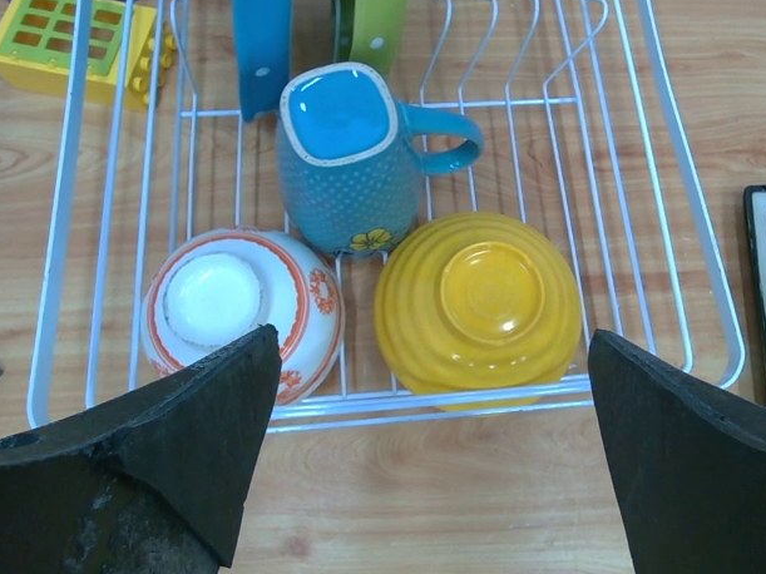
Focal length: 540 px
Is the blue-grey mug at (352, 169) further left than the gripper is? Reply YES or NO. YES
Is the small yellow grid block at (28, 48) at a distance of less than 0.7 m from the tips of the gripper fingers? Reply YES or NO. YES
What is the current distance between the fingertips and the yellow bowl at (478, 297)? 13.3 cm
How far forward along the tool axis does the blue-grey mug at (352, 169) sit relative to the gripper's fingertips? 10.8 cm
